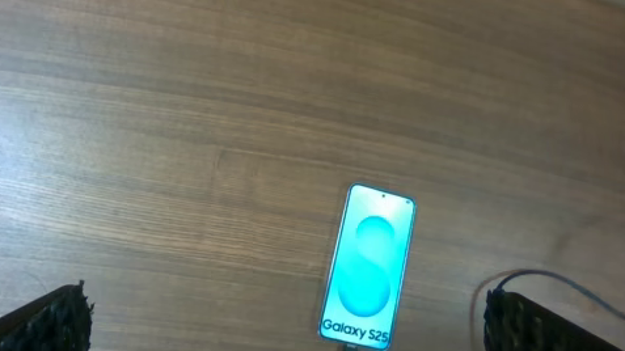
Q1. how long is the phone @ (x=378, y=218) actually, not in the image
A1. 0.146 m.

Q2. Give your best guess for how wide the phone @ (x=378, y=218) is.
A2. 0.071 m.

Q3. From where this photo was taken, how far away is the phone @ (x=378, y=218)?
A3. 0.414 m.

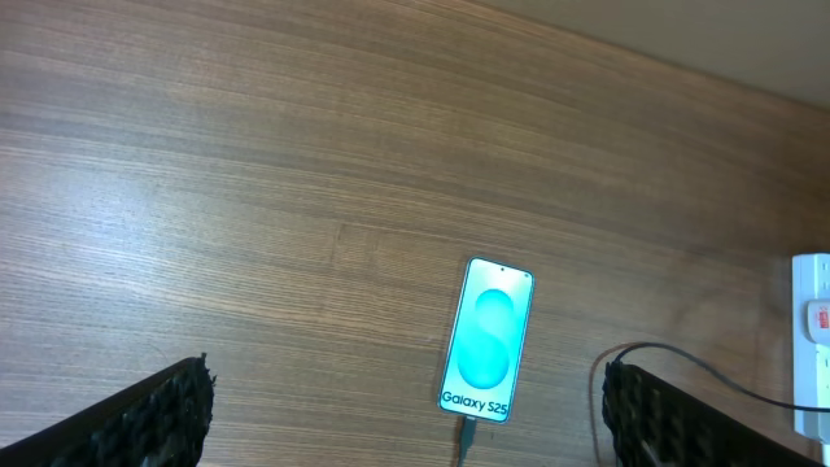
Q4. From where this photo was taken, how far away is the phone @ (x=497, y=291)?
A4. 0.414 m.

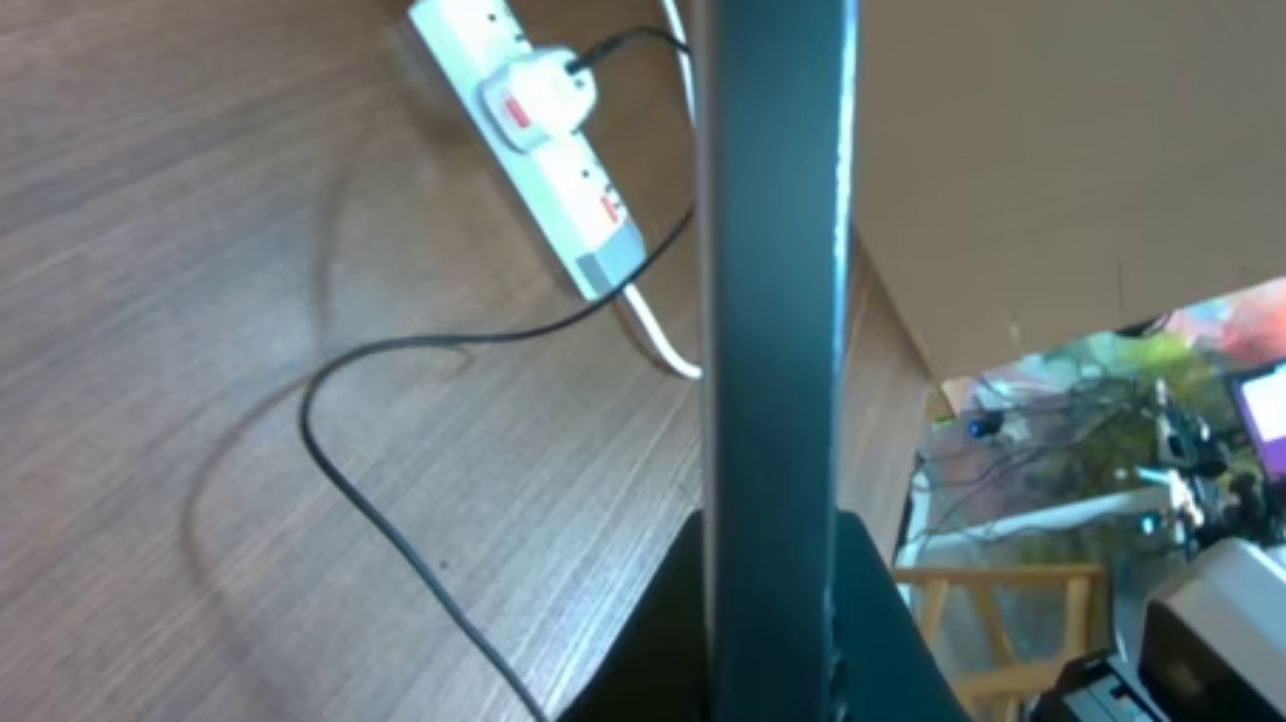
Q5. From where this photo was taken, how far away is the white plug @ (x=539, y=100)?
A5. 0.509 m.

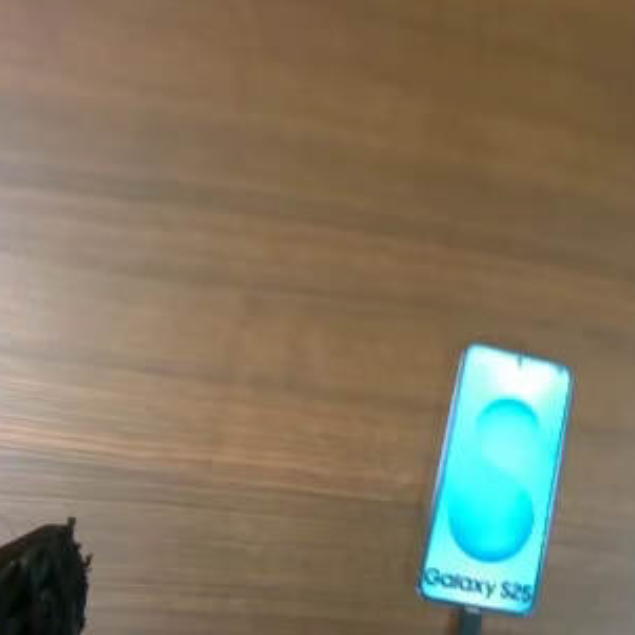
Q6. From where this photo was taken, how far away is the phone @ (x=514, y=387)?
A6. 0.407 m.

